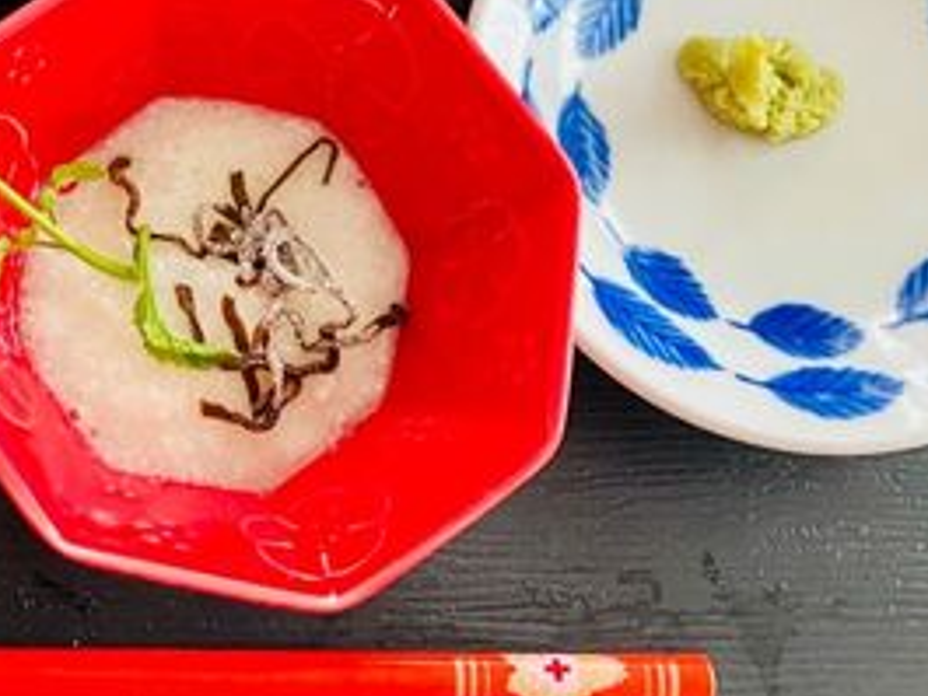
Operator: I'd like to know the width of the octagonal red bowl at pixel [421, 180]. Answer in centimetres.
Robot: Something like 9.7 cm.
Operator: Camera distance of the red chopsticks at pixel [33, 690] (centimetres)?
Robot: Around 47.6 cm.
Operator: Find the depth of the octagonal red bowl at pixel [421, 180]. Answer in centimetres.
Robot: It's 48.5 cm away.
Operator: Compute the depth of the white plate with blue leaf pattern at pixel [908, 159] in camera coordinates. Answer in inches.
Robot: Somewhere near 20.1 in.
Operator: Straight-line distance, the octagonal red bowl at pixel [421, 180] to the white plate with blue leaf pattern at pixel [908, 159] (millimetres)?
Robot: About 81 mm.
